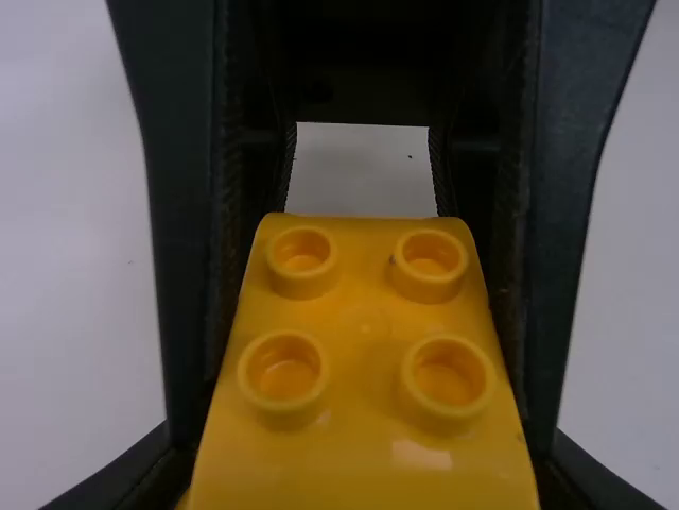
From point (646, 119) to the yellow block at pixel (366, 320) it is 7.5 inches.
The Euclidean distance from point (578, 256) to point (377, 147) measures 4.8 inches.
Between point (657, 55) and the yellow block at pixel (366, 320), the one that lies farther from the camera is point (657, 55).
